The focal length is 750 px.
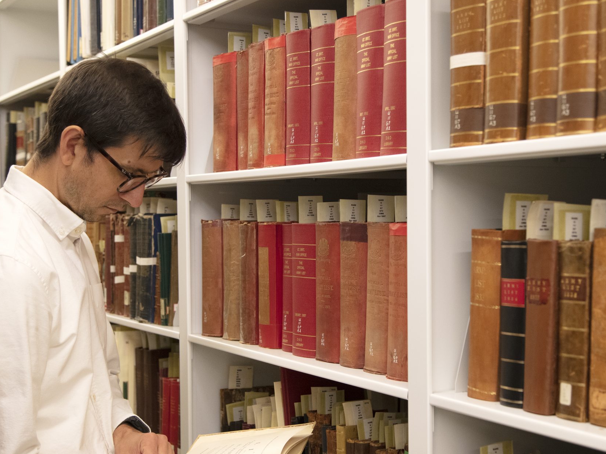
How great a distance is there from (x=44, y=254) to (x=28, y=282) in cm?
11

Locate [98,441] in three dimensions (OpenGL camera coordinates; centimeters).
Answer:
(-38, -40, -140)

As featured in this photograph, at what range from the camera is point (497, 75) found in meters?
1.11

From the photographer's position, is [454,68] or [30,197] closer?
[454,68]

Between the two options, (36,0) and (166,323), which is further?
(36,0)

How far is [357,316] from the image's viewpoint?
1420 mm

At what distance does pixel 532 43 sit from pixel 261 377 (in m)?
1.24

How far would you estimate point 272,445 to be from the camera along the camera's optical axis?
4.40 ft

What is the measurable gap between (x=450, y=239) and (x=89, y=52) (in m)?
1.73

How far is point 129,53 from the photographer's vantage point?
236cm

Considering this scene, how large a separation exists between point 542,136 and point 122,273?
5.13 feet

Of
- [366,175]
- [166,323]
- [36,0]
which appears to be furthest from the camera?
[36,0]

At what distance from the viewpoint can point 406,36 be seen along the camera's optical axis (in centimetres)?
126

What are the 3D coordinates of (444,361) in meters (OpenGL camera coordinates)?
(0.23, -0.22, -1.22)

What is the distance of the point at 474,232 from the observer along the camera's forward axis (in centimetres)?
117

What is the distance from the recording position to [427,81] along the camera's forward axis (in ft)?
3.96

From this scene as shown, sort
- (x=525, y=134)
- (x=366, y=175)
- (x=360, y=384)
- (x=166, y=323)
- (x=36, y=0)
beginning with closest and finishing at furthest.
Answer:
(x=525, y=134)
(x=360, y=384)
(x=366, y=175)
(x=166, y=323)
(x=36, y=0)

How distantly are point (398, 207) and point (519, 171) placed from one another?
232mm

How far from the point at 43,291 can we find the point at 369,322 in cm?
57

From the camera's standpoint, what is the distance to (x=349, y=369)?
1.43 m

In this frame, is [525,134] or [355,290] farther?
[355,290]

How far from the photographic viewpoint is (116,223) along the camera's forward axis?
7.71ft

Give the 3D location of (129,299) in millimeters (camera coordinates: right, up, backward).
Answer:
(-519, -216, -2276)
